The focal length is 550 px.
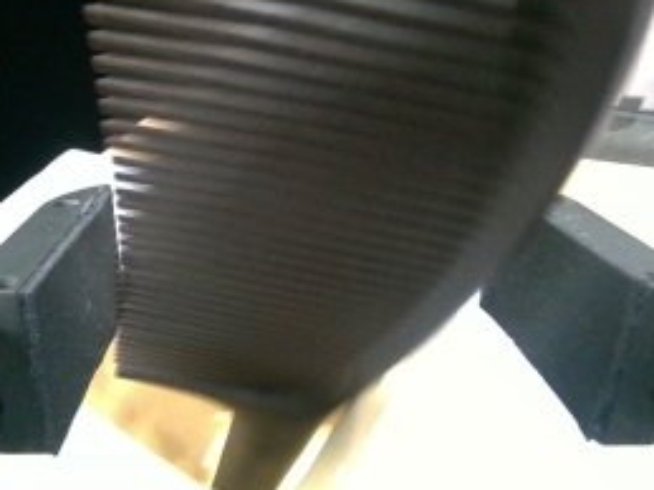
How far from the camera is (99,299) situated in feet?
0.294

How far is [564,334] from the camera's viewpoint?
0.091 m

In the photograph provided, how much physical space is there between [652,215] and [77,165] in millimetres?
409

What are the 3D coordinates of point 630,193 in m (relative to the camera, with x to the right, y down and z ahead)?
(0.161, -0.028, 0.312)

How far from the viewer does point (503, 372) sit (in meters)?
0.230

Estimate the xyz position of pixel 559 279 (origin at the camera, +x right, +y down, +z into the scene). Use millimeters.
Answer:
(36, 5, 91)

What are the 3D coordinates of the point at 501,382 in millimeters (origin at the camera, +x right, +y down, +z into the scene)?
(68, 54, 227)

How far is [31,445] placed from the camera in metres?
0.074

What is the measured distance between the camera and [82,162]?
0.446m

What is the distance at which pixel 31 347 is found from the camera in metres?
0.069

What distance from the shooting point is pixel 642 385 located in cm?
8.2

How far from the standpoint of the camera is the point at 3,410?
0.072m

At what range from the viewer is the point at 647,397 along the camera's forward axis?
8.3 centimetres
